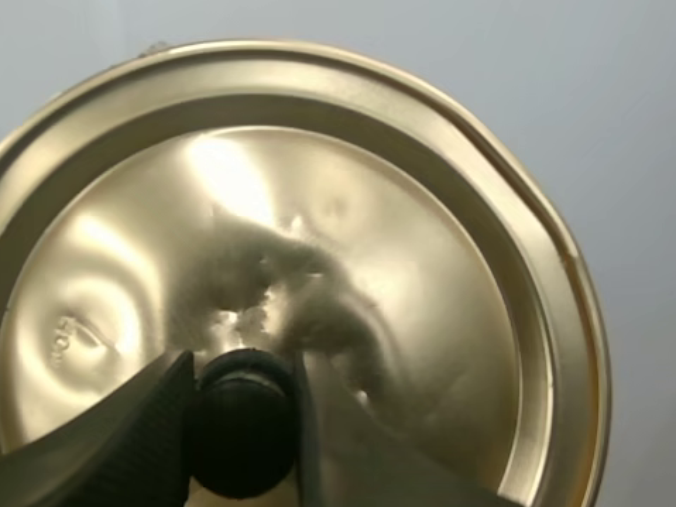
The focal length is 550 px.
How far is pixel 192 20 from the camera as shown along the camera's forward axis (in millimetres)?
419

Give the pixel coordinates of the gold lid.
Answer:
(251, 281)

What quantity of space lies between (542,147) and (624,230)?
9.1 centimetres

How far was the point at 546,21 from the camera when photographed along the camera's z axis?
0.430 meters

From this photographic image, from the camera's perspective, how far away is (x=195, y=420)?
118mm

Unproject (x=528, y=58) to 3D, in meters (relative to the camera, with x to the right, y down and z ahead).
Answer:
(0.147, -0.151, 0.429)

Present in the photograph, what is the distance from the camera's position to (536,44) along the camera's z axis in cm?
43.0

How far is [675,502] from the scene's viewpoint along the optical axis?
0.496m

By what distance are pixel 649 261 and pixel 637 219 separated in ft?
0.113

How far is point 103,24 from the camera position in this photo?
41.4 cm

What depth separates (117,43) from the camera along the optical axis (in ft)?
1.363

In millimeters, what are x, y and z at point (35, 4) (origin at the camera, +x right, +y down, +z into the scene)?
(-238, -196, 410)

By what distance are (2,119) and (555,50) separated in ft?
1.429

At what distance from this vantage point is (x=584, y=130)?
433 mm

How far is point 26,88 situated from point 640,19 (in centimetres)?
48.3
